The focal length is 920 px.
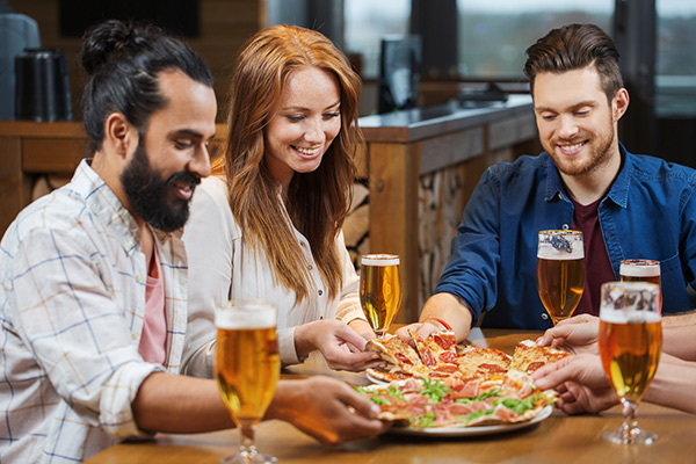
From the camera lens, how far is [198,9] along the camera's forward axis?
25.9 ft

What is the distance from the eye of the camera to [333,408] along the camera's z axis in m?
1.26

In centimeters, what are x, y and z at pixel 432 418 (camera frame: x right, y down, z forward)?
(12, 27, 134)

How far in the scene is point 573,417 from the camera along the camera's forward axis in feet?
4.76

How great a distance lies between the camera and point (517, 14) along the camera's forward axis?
848 cm

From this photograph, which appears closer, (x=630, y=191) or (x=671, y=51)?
(x=630, y=191)

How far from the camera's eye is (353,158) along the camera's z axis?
231 centimetres

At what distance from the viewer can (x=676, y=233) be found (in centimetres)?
235

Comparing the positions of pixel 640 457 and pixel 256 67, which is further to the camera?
pixel 256 67

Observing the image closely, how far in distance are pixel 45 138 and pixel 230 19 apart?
4.26 meters

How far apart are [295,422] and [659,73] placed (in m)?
7.38

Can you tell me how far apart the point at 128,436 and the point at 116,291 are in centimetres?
25

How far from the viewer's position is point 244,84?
211cm

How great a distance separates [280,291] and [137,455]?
80cm

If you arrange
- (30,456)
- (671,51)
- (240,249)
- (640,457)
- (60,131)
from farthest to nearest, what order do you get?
(671,51) → (60,131) → (240,249) → (30,456) → (640,457)

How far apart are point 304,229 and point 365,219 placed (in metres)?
1.38

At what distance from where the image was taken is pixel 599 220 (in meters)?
2.36

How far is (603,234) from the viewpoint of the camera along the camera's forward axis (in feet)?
7.71

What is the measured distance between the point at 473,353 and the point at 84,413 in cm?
76

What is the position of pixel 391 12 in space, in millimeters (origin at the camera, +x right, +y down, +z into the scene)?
(418, -2113, 8812)

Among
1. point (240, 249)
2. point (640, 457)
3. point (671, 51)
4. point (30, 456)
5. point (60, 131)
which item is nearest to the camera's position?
point (640, 457)

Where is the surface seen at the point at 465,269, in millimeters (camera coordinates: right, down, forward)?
(297, 95, 2311)

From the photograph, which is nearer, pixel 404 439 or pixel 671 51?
pixel 404 439
